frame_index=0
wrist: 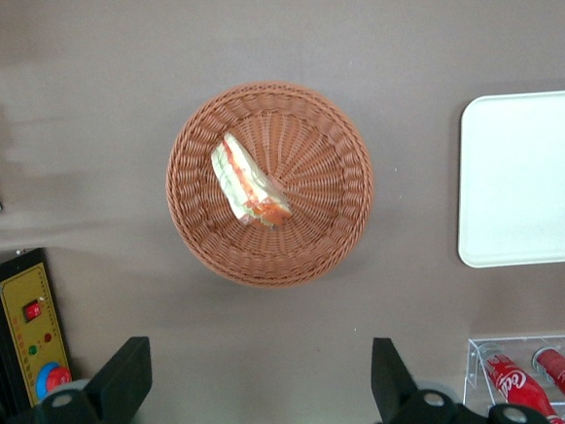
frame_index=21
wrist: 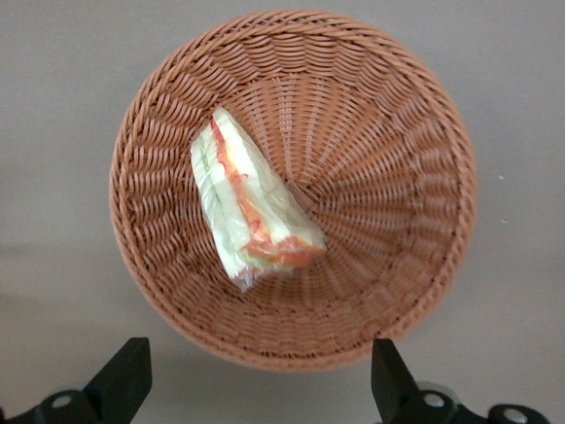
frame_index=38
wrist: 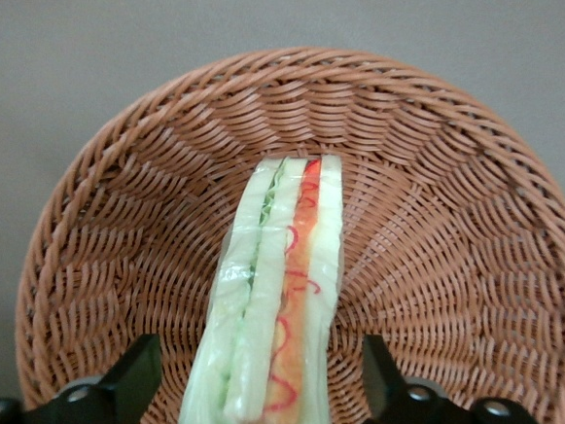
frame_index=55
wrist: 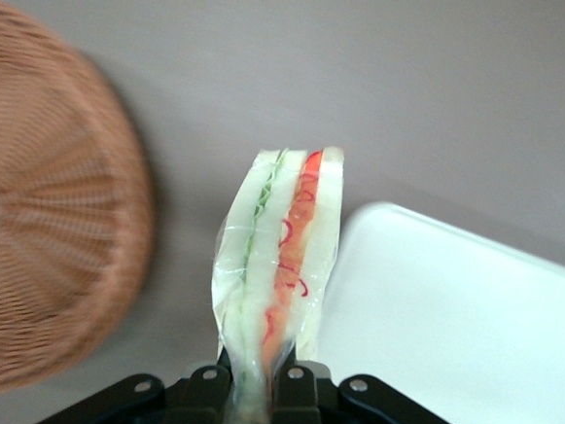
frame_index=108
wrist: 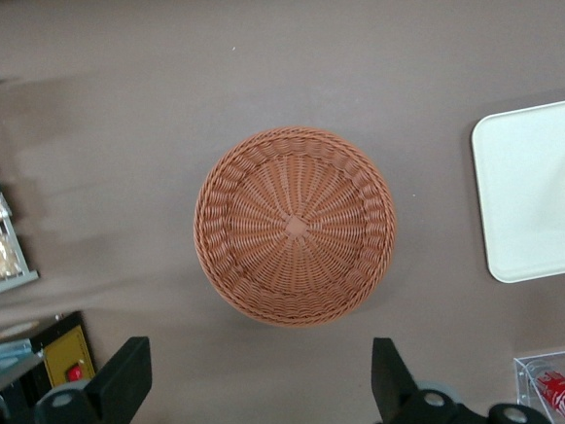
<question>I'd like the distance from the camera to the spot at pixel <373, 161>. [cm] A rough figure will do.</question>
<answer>58 cm</answer>
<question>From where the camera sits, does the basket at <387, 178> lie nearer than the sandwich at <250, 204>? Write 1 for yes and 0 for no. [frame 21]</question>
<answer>0</answer>
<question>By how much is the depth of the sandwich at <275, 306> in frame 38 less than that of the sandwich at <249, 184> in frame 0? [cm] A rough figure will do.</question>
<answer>34 cm</answer>
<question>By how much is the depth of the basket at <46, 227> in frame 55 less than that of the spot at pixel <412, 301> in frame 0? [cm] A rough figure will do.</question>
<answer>31 cm</answer>
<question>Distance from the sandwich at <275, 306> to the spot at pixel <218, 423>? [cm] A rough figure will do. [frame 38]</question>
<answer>4 cm</answer>
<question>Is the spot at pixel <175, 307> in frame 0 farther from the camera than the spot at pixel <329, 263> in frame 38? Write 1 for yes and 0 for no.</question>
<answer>1</answer>
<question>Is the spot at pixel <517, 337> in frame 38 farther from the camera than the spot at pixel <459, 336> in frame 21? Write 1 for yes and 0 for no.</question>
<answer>0</answer>
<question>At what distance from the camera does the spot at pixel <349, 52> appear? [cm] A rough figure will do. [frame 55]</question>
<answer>31 cm</answer>
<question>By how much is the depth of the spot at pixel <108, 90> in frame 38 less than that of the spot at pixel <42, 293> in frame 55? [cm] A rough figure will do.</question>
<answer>9 cm</answer>
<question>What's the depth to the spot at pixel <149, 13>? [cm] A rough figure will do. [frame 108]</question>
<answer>58 cm</answer>
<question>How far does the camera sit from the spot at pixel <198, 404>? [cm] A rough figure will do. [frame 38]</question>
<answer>12 cm</answer>
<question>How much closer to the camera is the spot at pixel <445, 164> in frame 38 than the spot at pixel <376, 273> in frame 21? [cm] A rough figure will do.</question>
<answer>15 cm</answer>
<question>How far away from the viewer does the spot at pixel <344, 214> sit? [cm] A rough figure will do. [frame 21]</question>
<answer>34 cm</answer>
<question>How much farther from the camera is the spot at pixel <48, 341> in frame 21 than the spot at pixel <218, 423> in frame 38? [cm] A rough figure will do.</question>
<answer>29 cm</answer>
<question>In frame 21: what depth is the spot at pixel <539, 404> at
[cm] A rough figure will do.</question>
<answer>39 cm</answer>
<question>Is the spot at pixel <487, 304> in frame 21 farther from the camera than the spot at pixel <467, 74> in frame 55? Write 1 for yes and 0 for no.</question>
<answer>1</answer>
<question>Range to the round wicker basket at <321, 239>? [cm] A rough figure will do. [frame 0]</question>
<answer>58 cm</answer>
